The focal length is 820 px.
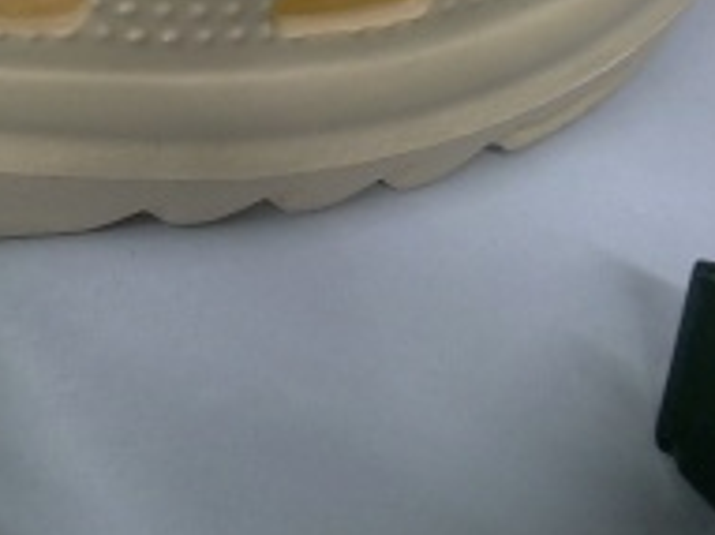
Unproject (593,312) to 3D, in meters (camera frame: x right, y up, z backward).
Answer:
(0.030, -0.006, -0.116)

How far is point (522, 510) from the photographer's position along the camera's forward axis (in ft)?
0.342

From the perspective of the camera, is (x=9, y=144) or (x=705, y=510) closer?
(x=9, y=144)

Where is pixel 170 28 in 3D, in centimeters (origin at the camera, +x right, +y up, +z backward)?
(-1.8, 2.3, -7.7)

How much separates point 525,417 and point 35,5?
0.076 metres

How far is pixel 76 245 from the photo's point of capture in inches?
4.18

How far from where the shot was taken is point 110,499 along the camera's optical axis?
0.095 meters

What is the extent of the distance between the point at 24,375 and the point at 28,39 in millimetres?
45

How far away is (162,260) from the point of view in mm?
108

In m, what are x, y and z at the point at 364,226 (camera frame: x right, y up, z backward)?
(0.000, 0.006, -0.115)

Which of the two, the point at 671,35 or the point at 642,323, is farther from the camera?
the point at 671,35

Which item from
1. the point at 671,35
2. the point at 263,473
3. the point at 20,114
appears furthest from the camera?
the point at 671,35

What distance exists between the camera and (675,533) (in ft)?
0.351

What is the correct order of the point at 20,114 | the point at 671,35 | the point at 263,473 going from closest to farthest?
the point at 20,114, the point at 263,473, the point at 671,35

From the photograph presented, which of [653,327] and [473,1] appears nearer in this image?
[473,1]

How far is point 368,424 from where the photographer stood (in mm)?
104

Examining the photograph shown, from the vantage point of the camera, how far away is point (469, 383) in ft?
0.358

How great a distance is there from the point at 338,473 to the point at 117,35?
5.8 centimetres

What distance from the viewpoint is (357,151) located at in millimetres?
100

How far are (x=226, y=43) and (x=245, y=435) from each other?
48mm

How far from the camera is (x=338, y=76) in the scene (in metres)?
0.088

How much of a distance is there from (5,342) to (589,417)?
74 millimetres
